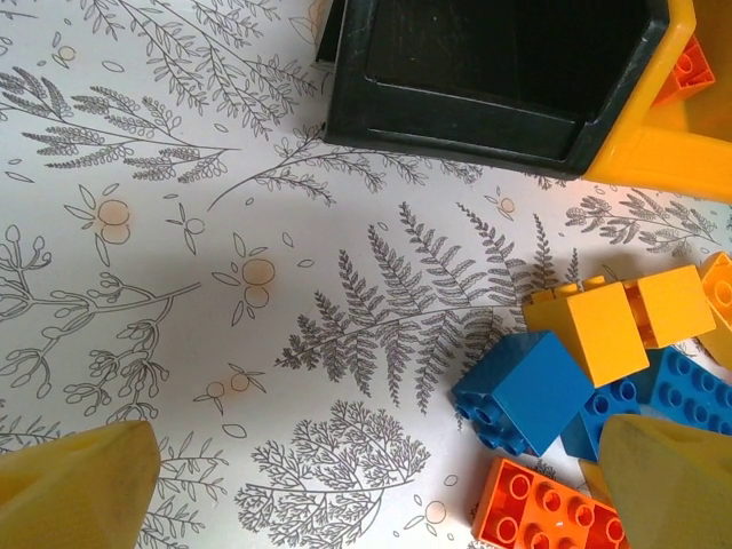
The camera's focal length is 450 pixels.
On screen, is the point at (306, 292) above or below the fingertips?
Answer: Above.
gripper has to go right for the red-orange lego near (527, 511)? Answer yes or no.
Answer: Yes.
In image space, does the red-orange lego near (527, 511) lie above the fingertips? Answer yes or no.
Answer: No.
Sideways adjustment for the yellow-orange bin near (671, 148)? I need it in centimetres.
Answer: Right by 13.7 centimetres.
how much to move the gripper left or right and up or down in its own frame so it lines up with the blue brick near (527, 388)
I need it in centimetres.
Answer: Right by 5.8 centimetres, down by 4.1 centimetres.
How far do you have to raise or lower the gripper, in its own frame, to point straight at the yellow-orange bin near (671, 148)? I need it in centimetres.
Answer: Up by 3.6 centimetres.
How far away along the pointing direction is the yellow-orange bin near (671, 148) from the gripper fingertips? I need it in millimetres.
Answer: Around 139 millimetres.
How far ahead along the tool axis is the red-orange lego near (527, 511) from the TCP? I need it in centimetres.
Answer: Around 4.7 centimetres.
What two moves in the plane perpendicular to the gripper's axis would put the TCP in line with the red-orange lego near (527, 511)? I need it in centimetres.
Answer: Right by 6.1 centimetres, down by 8.9 centimetres.
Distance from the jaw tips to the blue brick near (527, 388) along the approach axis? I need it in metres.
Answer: Around 0.064 metres.
